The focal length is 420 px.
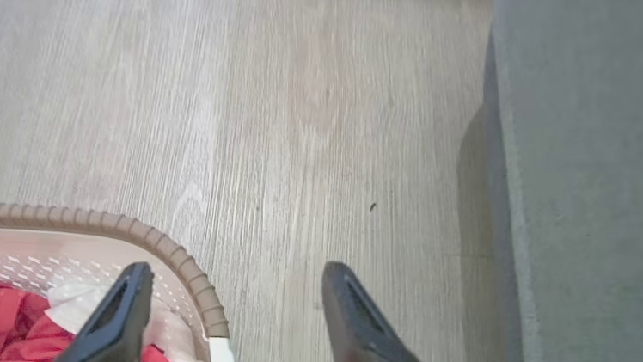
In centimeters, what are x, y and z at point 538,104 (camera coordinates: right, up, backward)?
(10.0, 3.6, -22.6)

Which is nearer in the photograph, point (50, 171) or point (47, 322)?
point (47, 322)

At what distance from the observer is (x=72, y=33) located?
1.330 feet

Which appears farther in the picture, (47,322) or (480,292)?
(480,292)

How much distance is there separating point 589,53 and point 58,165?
0.371m

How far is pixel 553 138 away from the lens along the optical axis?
213mm

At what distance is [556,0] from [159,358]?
281 mm

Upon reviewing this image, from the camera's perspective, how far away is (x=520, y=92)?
24.3cm

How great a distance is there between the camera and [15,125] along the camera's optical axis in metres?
0.357

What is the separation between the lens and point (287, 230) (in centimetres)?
34.3

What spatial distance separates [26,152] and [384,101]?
327 mm

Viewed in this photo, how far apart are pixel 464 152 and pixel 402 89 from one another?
76mm

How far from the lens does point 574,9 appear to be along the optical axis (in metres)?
0.210

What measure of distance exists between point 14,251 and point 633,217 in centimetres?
27.3

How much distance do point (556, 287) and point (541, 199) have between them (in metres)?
0.040

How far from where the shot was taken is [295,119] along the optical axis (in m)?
0.383

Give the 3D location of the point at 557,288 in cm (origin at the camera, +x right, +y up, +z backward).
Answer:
(9.6, -4.5, -19.7)

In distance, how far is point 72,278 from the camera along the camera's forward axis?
0.228 meters

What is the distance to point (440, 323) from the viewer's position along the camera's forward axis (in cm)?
32.6

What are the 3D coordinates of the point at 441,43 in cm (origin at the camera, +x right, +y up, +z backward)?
(10.6, 12.5, -42.6)

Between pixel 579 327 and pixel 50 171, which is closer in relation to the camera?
pixel 579 327

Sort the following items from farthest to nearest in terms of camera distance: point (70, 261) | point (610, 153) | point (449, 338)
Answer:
point (449, 338) > point (70, 261) > point (610, 153)

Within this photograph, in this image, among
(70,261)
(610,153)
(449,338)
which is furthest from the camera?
(449,338)
